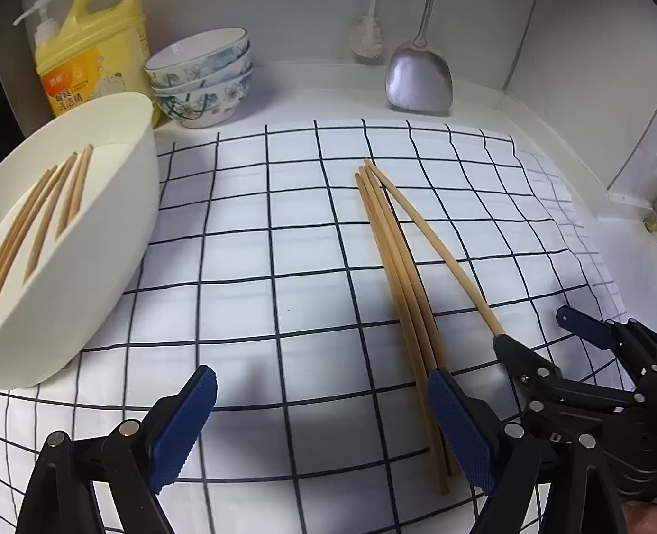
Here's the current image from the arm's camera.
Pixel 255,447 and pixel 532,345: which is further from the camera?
pixel 532,345

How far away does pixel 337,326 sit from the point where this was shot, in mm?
163

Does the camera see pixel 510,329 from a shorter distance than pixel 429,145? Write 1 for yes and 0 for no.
1

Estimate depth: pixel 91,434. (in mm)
106

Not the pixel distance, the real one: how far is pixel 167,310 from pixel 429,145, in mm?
273

